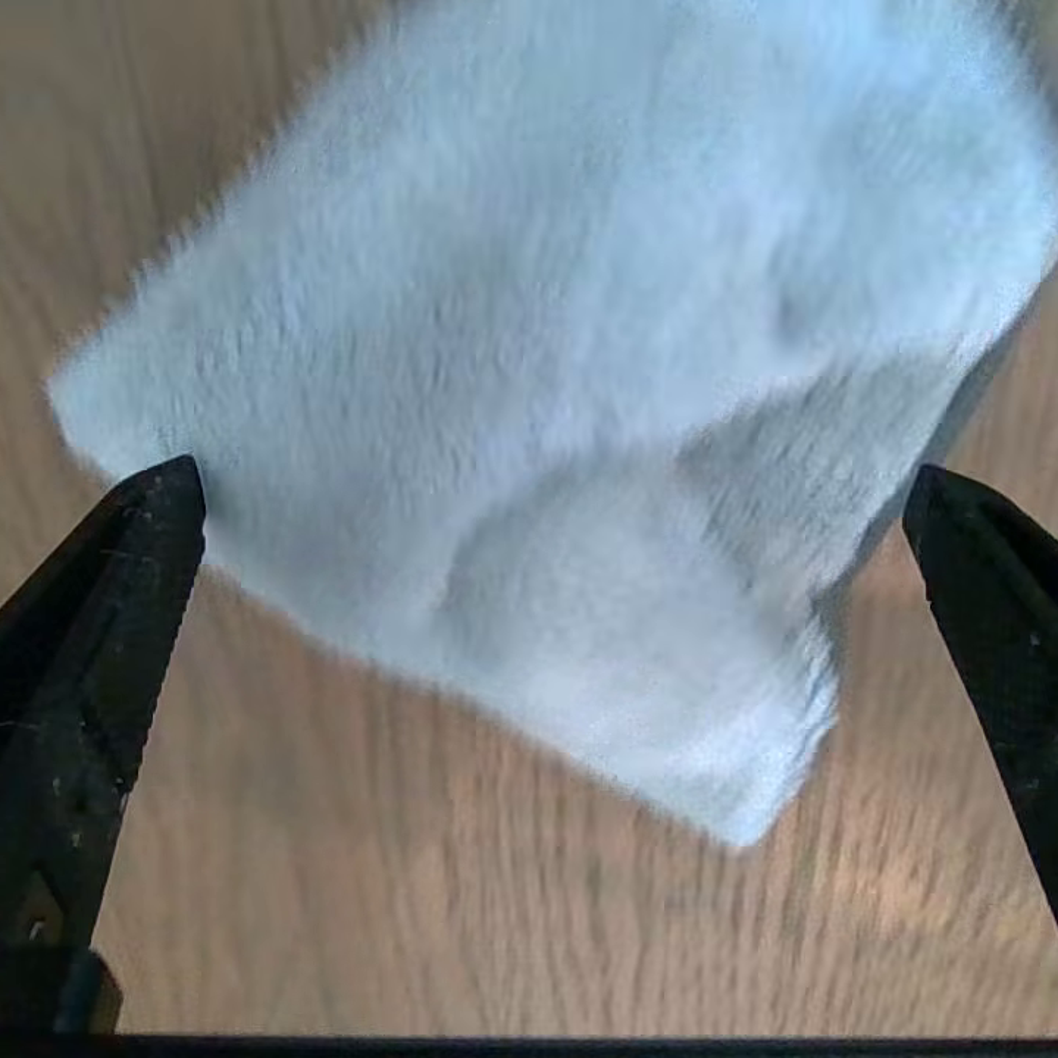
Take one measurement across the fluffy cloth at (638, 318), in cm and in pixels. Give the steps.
Real size ≈ 11.7 cm
Edge pixels: (280, 141), (918, 456)
Size in pixels = √((918 − 280)² + (456 − 141)²) = 712 px
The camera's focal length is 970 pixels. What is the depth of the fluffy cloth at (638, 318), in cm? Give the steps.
Distance from the camera = focal length × real size / size in pixels = 970 × 11.7 / 712 = 15.9 cm
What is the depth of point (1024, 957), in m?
0.220
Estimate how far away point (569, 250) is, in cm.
14.8
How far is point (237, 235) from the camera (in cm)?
15.9
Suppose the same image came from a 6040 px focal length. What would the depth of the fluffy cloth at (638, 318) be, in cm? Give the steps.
Distance from the camera = focal length × real size / size in pixels = 6040 × 11.7 / 712 = 99.3 cm
